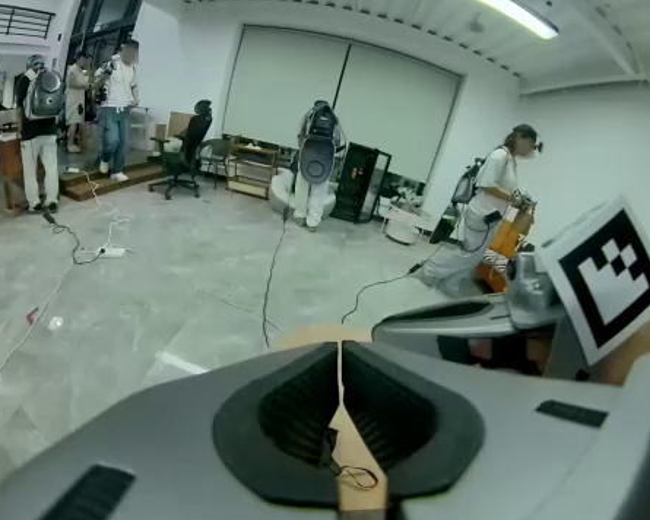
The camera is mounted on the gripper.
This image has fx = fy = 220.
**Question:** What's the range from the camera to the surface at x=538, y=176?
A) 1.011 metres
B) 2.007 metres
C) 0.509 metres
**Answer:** B

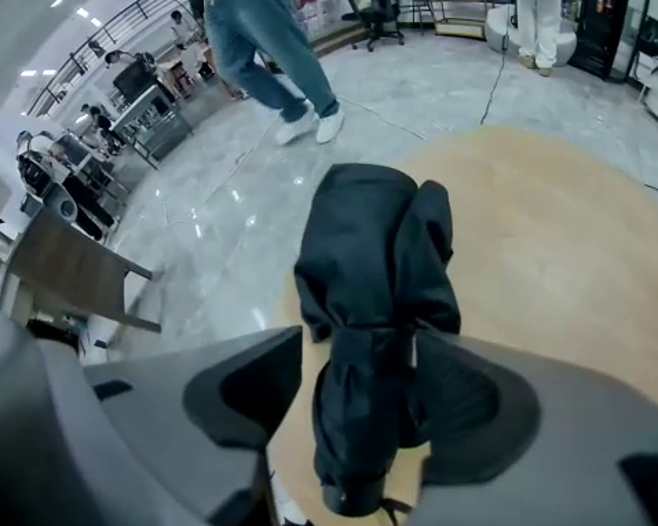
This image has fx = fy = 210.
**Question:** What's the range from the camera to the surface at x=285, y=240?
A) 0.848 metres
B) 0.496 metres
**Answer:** A

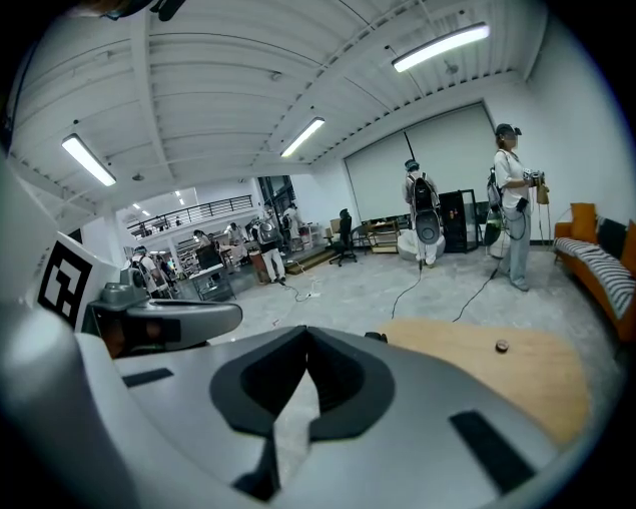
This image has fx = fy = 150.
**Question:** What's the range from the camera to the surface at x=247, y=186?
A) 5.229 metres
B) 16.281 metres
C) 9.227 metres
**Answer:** A

